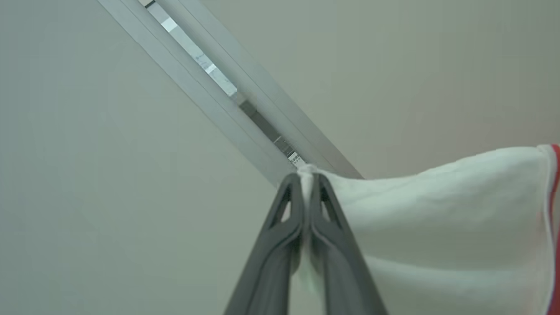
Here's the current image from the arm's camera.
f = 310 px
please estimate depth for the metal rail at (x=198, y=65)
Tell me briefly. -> The metal rail at (x=198, y=65) has a depth from the camera of 33.2 cm.
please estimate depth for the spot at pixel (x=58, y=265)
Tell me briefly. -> The spot at pixel (x=58, y=265) has a depth from the camera of 30.5 cm.
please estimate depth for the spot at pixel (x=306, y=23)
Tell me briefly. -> The spot at pixel (x=306, y=23) has a depth from the camera of 35.6 cm.
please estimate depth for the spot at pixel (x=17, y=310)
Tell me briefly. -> The spot at pixel (x=17, y=310) has a depth from the camera of 30.0 cm.
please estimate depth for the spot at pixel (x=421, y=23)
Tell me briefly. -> The spot at pixel (x=421, y=23) has a depth from the camera of 36.1 cm.
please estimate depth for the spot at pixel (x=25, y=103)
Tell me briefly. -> The spot at pixel (x=25, y=103) has a depth from the camera of 31.4 cm.
